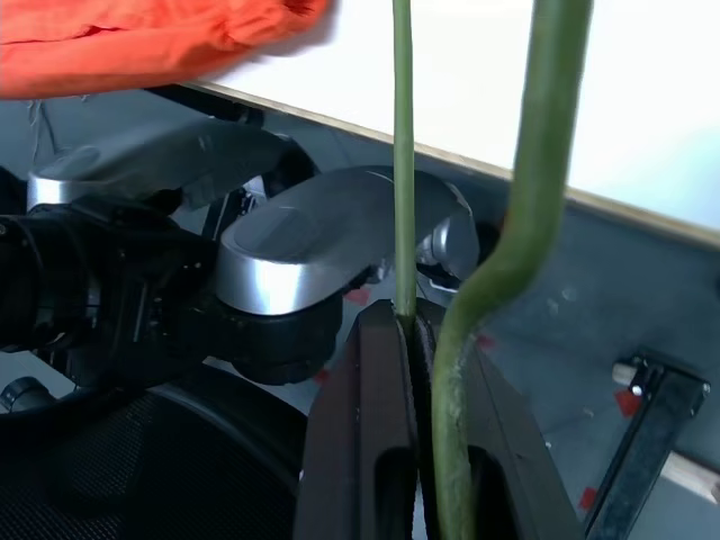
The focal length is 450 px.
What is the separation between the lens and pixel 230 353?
0.985 ft

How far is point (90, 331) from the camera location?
0.849 ft

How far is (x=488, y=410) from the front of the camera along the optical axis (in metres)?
0.07

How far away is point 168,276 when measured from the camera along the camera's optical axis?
28.2 cm

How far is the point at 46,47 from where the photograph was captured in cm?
25.5

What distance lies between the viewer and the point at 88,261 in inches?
9.97

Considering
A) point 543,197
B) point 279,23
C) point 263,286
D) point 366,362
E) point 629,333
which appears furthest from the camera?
point 629,333

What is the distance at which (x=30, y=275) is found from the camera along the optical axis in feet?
0.75

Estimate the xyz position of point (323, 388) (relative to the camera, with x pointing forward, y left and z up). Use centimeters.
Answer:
(7.1, 0.5, -1.9)

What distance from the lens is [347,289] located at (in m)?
0.31

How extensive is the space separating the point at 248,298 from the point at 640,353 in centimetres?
71.1

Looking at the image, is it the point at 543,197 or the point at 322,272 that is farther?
the point at 322,272

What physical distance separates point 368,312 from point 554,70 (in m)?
0.05

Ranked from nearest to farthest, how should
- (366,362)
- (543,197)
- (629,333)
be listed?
(543,197) → (366,362) → (629,333)

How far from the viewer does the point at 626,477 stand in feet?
2.31

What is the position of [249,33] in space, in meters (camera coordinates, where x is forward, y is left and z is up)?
(0.206, 0.050, 0.111)

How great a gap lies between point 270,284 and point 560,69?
25.2cm

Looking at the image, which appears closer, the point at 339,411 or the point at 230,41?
the point at 339,411

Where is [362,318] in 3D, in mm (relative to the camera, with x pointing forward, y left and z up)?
(83, -1, -9)

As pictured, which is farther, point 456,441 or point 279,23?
point 279,23

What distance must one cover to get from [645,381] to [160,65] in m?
0.79

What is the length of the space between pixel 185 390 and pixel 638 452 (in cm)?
69.7

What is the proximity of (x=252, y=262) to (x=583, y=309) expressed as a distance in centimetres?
68.1
